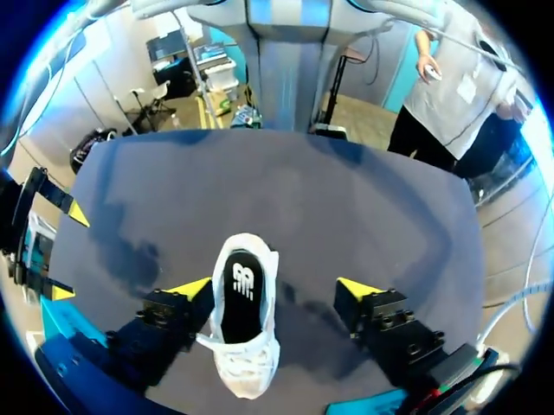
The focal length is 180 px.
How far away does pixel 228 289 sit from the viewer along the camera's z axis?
23.5 cm

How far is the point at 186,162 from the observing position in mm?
423

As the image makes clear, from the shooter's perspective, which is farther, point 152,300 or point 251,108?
point 251,108

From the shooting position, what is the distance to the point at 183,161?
1.395 feet

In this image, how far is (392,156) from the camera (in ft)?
1.451

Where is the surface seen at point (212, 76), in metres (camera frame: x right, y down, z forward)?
(-0.634, -1.363, 1.389)

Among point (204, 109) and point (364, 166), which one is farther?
point (204, 109)

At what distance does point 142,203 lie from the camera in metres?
0.374

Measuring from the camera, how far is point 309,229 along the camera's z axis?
35.2 centimetres

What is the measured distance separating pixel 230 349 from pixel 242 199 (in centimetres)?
28.7

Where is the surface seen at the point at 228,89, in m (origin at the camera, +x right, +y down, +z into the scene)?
(-0.500, -1.289, 1.568)

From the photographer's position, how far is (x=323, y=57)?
0.476 metres

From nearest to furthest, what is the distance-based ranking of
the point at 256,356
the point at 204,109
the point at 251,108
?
the point at 256,356
the point at 251,108
the point at 204,109

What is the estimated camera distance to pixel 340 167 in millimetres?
417

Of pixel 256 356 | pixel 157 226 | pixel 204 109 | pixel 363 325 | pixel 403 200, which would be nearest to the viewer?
pixel 363 325

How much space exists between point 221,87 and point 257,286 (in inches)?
77.84

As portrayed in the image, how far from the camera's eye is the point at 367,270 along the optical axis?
0.317 metres

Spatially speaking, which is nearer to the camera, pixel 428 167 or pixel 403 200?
pixel 403 200

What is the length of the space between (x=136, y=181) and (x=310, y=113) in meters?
0.740

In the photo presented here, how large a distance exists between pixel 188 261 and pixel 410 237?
49.0 cm

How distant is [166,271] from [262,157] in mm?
336

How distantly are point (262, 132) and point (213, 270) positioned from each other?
0.364 meters

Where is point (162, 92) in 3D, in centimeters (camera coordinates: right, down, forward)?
(-119.2, -126.3, 134.1)
